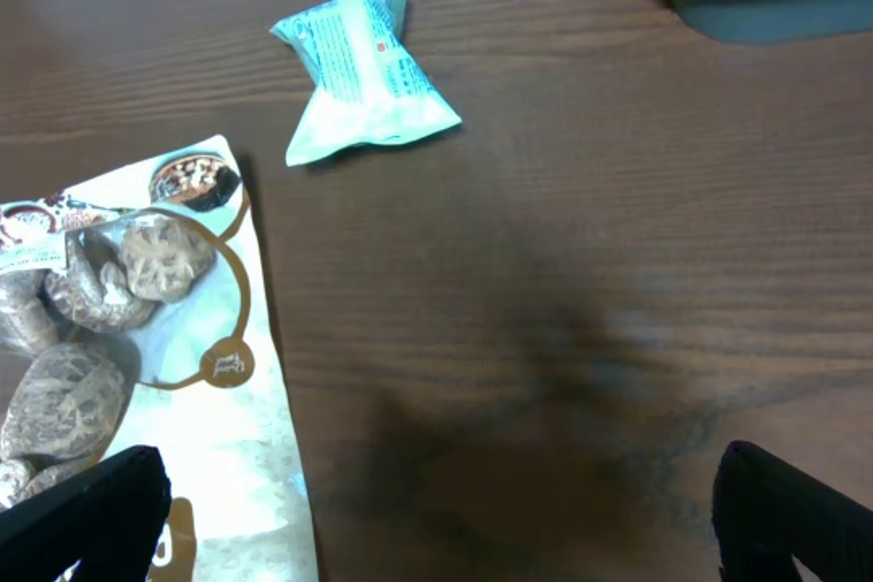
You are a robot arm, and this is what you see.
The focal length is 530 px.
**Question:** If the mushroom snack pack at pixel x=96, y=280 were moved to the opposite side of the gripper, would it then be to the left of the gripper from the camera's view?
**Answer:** no

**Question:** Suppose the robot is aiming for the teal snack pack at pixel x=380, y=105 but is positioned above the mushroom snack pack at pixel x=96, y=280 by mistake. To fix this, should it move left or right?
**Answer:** right

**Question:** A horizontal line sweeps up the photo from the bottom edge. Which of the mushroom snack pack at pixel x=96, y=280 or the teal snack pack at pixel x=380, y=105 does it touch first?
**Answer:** the mushroom snack pack

